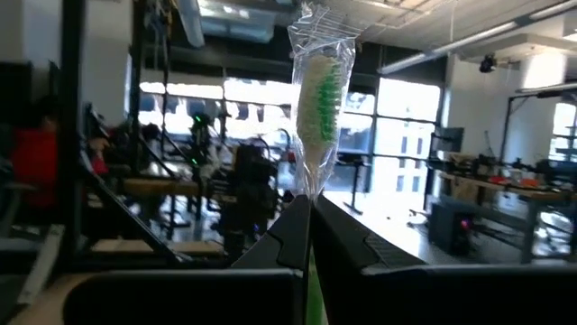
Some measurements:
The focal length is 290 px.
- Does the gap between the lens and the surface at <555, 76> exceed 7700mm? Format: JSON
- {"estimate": false}
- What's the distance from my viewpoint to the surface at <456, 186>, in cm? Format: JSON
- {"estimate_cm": 357.8}
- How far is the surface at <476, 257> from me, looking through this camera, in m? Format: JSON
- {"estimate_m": 2.983}
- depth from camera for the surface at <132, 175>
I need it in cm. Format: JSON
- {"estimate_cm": 169.3}
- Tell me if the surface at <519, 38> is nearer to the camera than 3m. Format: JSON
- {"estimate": false}
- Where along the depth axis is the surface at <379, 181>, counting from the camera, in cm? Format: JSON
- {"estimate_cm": 501.5}
